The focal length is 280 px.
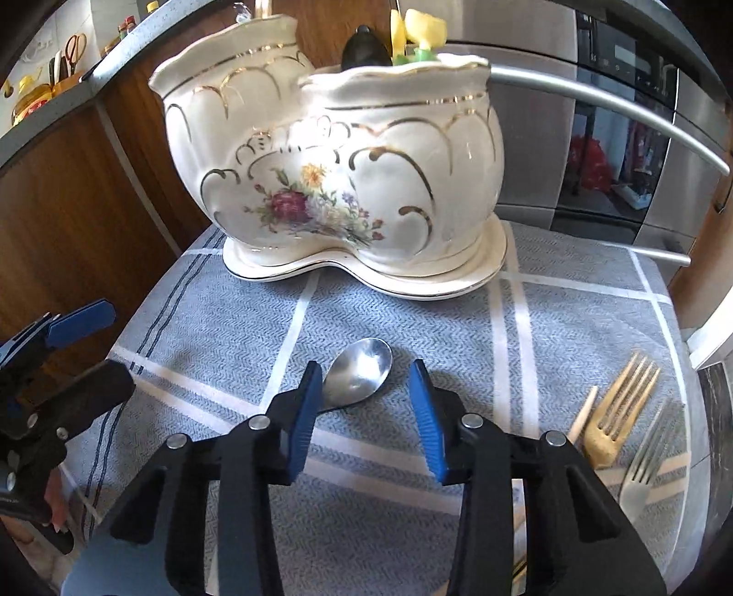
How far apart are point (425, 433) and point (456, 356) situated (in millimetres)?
54

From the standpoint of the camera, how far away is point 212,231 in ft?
0.820

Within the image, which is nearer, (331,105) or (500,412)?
(331,105)

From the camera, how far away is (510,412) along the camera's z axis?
10.8cm

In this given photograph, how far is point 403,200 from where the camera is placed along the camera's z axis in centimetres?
9.5

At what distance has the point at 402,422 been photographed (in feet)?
0.379

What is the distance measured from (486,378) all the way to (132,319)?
0.909ft

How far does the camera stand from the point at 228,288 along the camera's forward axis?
0.622 ft

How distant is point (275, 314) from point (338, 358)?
0.180 ft

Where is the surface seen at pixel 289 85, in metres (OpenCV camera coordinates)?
(-0.031, -0.091, 0.091)

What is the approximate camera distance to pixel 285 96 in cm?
9.2

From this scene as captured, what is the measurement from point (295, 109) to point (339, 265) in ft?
0.278

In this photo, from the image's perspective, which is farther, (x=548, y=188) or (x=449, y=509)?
(x=548, y=188)

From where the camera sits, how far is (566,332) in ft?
0.405

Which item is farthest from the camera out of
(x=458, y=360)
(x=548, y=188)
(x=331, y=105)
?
(x=548, y=188)

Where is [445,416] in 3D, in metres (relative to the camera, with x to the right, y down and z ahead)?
(0.026, 0.036, 0.080)

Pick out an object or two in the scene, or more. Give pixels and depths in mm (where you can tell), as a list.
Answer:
- silver fork (646,463)
- steel oven (616,118)
- silver spoon (360,378): 129 mm
- gold fork (618,412)

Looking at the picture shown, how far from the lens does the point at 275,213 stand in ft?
0.416
